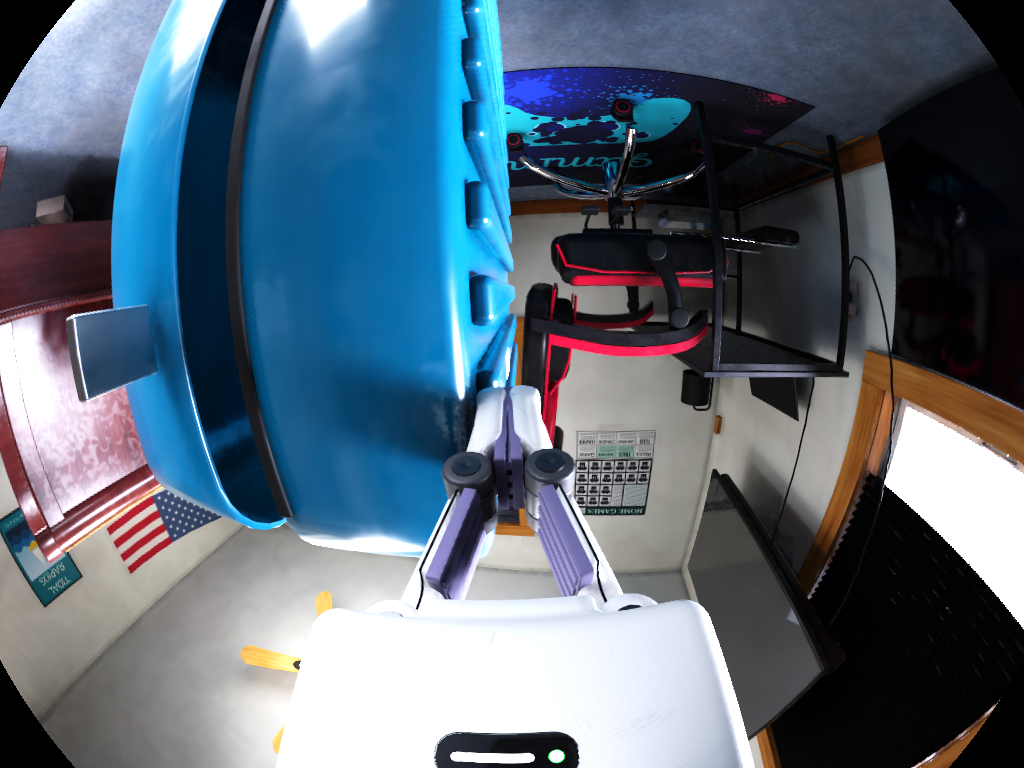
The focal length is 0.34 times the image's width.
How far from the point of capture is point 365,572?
2.420 meters

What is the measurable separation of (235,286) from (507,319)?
0.315 meters

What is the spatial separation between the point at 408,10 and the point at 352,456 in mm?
193

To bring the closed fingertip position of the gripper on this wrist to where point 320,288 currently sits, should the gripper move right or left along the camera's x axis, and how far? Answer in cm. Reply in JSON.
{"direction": "left", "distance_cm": 7.0}

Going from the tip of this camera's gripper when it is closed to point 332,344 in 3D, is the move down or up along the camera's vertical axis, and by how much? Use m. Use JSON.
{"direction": "up", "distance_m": 0.033}

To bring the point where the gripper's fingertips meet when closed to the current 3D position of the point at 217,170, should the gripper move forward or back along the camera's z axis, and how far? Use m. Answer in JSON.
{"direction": "forward", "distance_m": 0.076}

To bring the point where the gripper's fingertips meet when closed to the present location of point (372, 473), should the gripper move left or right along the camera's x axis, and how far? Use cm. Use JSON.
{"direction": "left", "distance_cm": 5.7}

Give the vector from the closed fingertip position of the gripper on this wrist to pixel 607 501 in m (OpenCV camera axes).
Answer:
(0.649, 0.779, 2.093)

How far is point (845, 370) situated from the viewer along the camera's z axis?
78.7cm

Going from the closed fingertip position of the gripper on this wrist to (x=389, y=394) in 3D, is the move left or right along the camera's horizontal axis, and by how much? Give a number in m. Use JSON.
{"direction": "left", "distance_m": 0.044}

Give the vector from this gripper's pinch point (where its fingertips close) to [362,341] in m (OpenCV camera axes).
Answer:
(-0.053, -0.033, -0.016)

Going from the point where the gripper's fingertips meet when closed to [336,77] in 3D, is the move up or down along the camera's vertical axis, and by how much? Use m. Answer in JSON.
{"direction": "up", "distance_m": 0.142}

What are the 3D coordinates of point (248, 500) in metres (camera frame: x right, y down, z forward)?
(-0.213, 0.094, 0.217)

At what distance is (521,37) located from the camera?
1.431 feet

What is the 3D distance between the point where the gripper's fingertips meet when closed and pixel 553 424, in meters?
0.918

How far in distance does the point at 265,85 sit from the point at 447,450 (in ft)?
0.613

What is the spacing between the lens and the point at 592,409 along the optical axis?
6.811 feet

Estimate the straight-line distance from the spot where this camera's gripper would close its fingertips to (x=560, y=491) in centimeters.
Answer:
4.8

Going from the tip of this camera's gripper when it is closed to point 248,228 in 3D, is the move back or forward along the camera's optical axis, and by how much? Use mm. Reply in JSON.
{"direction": "back", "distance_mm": 28}

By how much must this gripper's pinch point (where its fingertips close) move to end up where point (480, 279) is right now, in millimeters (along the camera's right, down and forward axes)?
(-12, -60, 2)
